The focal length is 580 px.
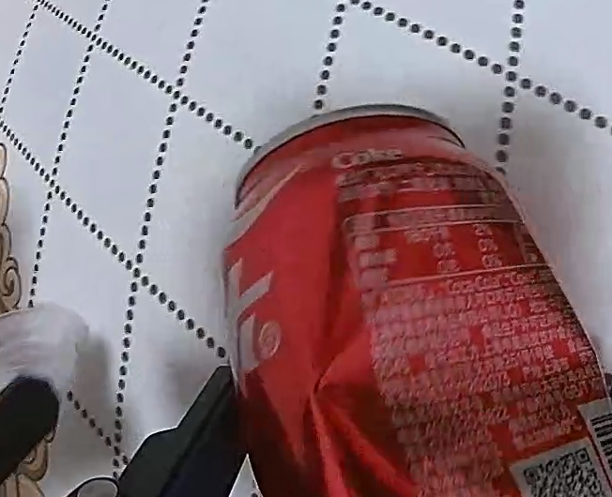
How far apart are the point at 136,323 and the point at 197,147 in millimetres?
61

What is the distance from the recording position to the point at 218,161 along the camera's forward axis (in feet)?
0.60

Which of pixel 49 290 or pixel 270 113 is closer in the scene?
pixel 270 113

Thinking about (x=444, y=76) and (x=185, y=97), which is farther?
(x=185, y=97)

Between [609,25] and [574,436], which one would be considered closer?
[574,436]

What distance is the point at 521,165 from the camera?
5.64 inches

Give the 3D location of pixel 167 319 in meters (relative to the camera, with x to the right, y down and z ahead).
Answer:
(-0.045, 0.023, 0.183)

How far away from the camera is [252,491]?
0.16m

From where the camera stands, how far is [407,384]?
90mm

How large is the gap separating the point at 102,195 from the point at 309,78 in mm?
88

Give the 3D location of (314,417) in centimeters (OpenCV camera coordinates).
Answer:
(0.1, 2.7, 9.0)

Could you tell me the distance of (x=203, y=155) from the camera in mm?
187

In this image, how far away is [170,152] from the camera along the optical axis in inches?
7.59

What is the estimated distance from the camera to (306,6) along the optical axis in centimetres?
17.9

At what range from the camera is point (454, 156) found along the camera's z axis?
11.9cm

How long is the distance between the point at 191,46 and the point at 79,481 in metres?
0.16

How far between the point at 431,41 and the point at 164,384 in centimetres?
13.4
